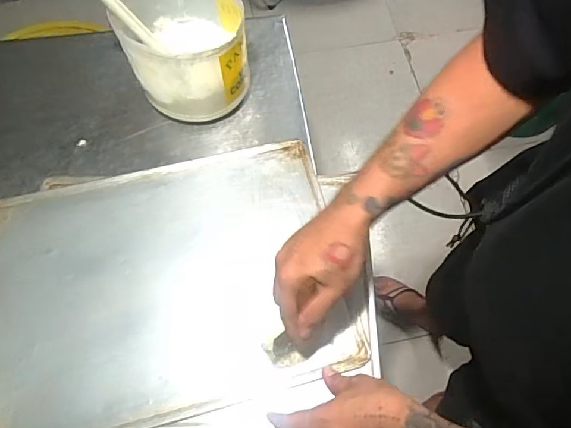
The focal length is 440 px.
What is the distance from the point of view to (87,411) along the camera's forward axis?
0.528 metres

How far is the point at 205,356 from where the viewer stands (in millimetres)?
555

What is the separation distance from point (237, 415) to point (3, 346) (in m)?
0.291

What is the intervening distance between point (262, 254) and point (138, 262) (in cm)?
16.4

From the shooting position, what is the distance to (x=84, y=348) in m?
0.556

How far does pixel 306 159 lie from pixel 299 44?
126.1cm

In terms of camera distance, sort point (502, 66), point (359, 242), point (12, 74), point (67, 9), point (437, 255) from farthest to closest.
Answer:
point (67, 9)
point (437, 255)
point (12, 74)
point (359, 242)
point (502, 66)

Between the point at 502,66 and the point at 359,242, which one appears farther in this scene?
the point at 359,242

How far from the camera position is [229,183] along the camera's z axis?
64.7cm

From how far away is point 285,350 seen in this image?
0.518 m

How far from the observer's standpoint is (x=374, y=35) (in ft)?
5.878

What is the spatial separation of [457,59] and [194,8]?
0.435 meters

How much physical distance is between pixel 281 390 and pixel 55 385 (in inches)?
10.39

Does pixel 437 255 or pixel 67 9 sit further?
pixel 67 9

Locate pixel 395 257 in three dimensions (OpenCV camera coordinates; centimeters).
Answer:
(35.2, 13.7, 138.1)

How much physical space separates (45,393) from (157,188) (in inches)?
11.14

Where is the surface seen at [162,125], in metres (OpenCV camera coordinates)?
(-0.187, -0.136, 0.693)

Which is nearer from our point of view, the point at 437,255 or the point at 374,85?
the point at 437,255

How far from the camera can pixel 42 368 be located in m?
0.547

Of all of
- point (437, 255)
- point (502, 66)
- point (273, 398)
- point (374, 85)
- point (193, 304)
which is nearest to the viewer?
point (502, 66)

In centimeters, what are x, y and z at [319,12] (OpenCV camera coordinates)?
(14.6, -84.5, 182.3)

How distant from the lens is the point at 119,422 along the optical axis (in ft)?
1.711

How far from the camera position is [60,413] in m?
0.528
